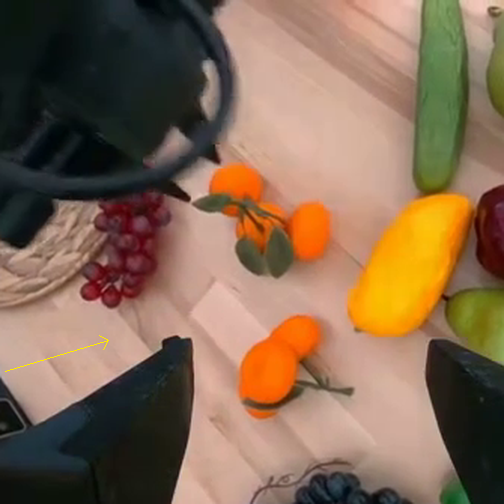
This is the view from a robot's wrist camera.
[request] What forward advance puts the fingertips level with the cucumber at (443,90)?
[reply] 280 millimeters
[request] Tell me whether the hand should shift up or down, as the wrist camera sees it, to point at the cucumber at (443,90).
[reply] Up
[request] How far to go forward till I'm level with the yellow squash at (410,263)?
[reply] 215 millimeters
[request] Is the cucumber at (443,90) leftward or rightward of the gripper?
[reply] Right
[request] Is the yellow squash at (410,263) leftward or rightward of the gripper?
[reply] Right
